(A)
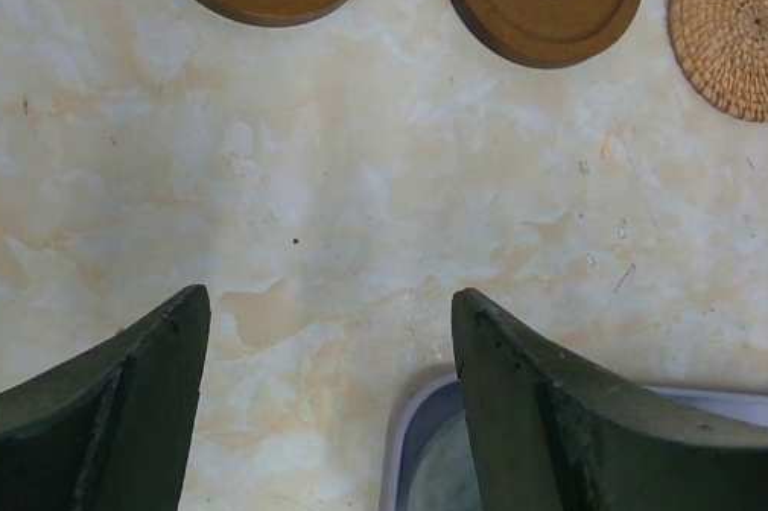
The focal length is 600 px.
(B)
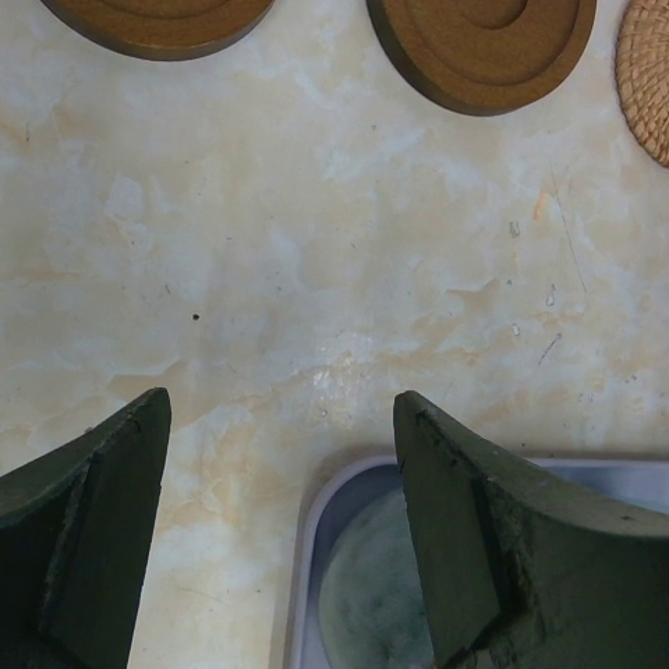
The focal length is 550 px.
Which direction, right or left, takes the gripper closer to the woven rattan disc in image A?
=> Right.
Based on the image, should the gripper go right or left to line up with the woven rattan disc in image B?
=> Right.
